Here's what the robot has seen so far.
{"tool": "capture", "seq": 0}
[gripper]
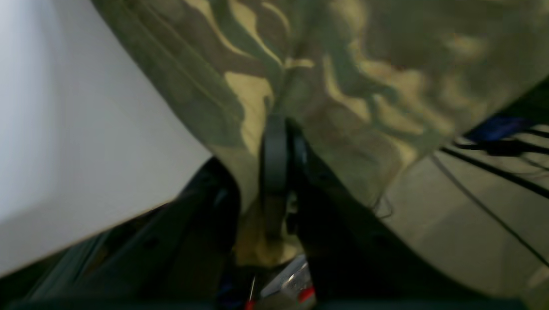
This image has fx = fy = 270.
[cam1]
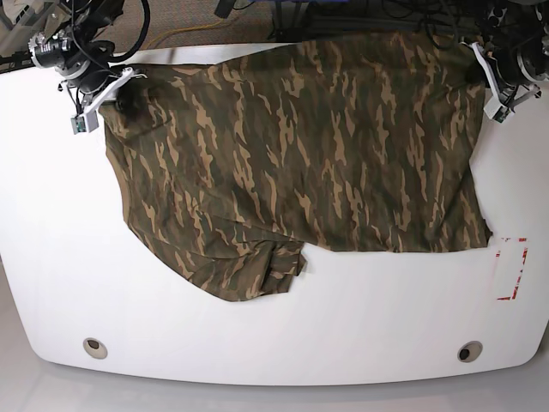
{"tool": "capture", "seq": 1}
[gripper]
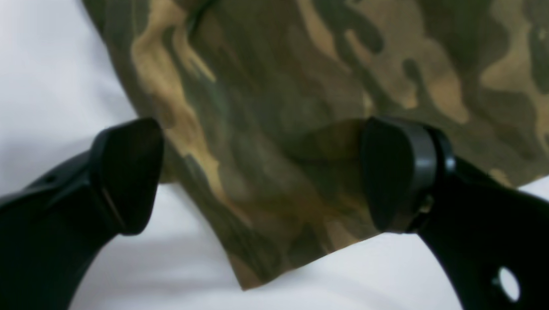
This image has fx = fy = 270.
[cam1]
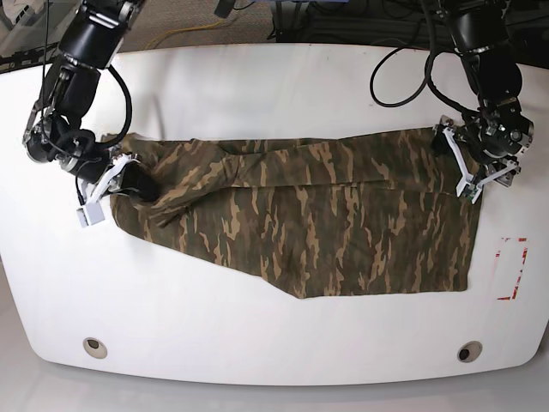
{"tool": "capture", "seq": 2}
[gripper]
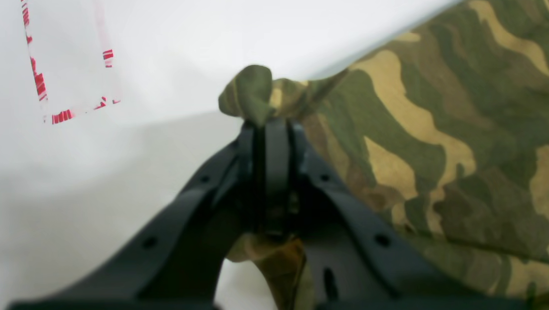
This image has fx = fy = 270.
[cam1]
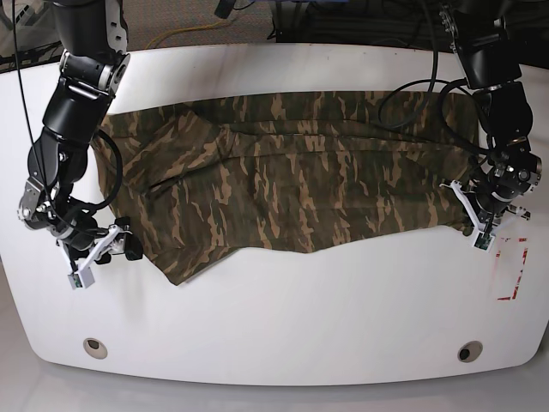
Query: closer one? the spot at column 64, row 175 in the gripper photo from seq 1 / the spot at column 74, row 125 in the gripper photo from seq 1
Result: spot at column 64, row 175 in the gripper photo from seq 1
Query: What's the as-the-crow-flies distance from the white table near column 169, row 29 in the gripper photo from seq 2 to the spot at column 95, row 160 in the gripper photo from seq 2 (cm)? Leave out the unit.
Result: 12.4
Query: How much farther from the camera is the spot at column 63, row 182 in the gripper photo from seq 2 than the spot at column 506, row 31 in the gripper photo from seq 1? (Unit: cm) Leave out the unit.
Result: 12.8
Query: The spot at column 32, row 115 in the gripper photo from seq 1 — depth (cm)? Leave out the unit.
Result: 15.6
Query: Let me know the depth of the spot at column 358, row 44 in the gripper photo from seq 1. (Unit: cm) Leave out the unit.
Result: 11.6
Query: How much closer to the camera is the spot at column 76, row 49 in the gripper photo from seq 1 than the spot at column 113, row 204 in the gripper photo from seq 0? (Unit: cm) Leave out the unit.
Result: 4.6
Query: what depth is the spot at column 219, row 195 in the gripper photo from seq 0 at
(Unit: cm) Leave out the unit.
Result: 8.4
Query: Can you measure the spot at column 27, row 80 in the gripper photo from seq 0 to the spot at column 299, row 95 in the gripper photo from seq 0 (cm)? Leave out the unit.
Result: 15.9
